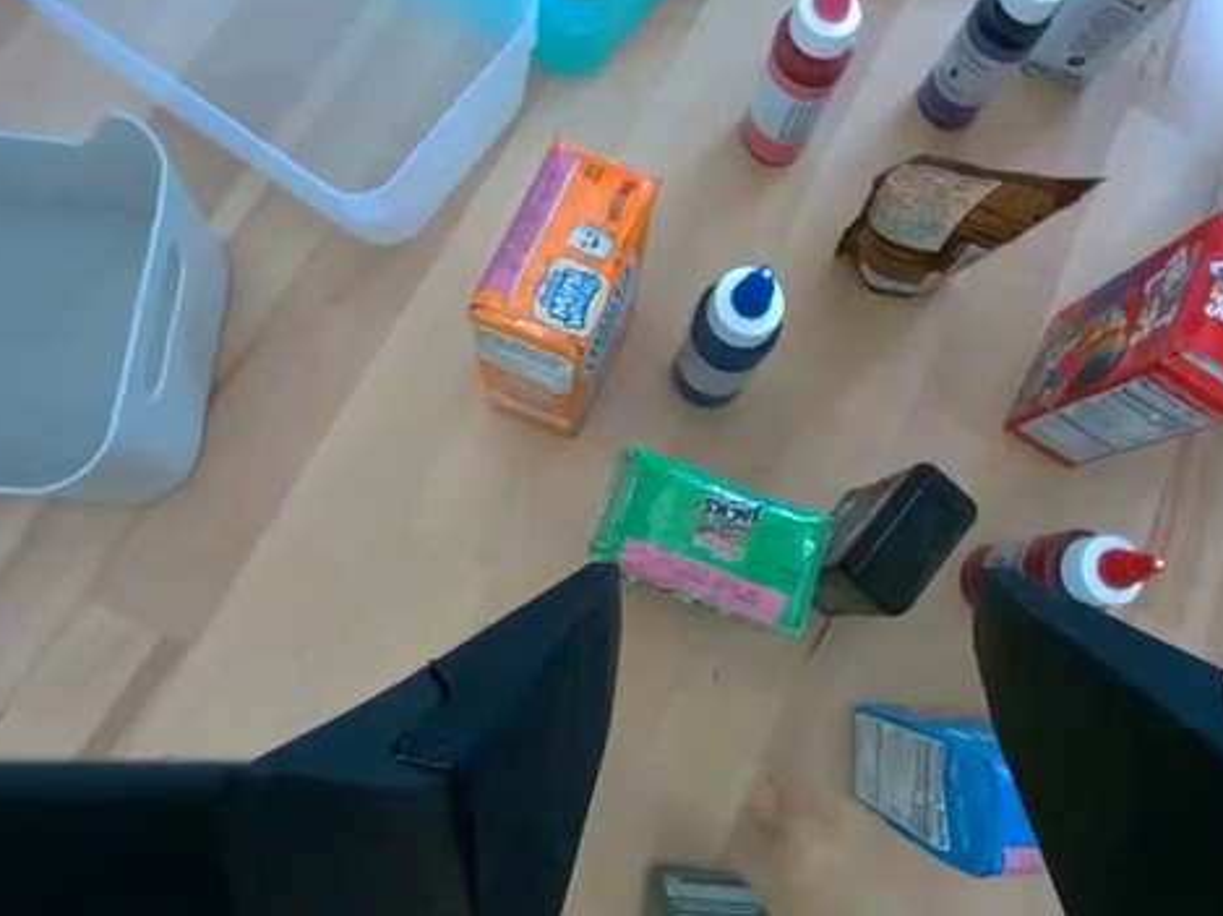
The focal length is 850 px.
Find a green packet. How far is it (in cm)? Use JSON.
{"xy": [713, 541], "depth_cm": 26.3}
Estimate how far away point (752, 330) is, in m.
0.31
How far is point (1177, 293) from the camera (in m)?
0.34
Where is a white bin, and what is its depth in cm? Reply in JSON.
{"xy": [50, 280], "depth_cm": 35.7}
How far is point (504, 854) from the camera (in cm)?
6.8
